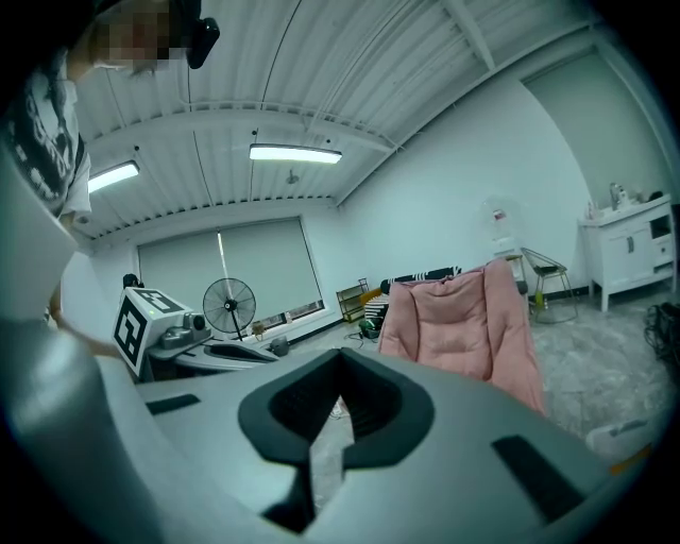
> What distance separates the spot at <242, 134> from the camera (meters)? Just the number.
1.34
> Which is the more faraway one, the spot at <312, 155> or the spot at <387, 315>?
spot at <312, 155>
> Looking at this photo, what's the depth of the spot at <393, 141> (meters)? Just the number.
2.01
> distance camera the spot at <358, 180>
[meters] Just the number.
2.91
> What depth does the camera see the spot at <395, 125> at (meters)? Just the number.
1.81
> How far is the spot at <402, 244> from where the picture was taken (meters)? Just the number.
2.63
